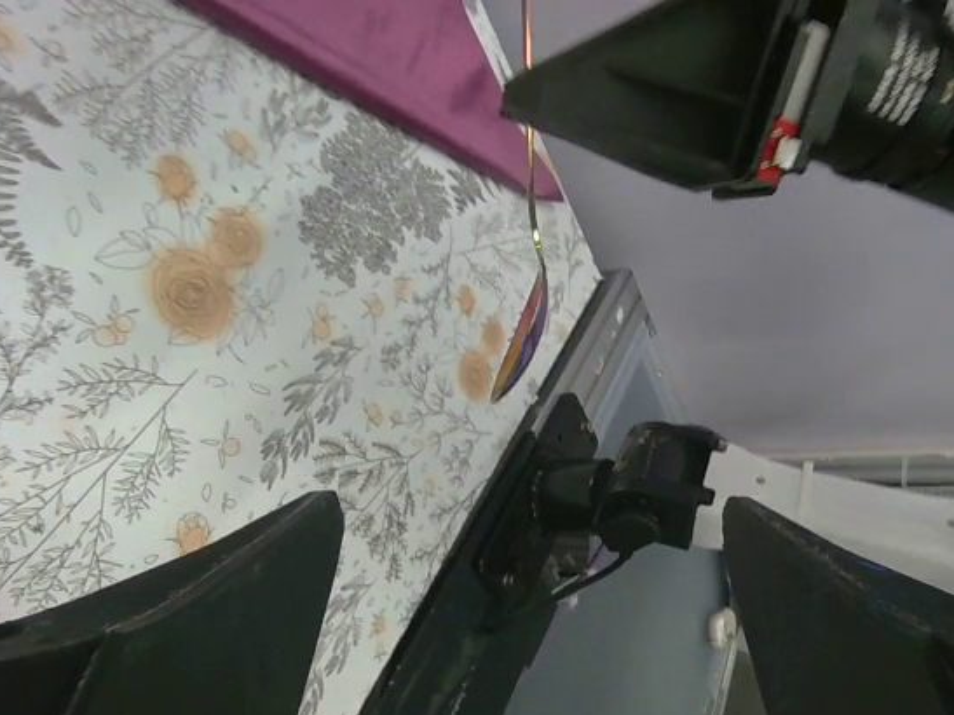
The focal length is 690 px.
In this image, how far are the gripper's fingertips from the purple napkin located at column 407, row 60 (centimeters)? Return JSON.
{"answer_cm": 42.6}
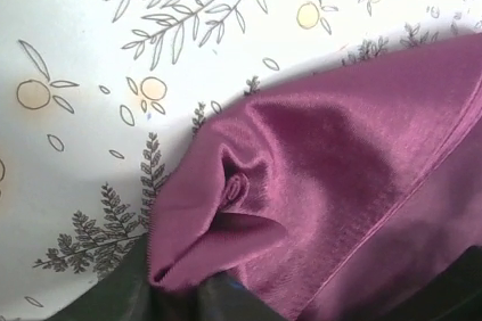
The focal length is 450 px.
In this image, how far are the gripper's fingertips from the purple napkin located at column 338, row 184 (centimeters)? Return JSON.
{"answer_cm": 6.2}
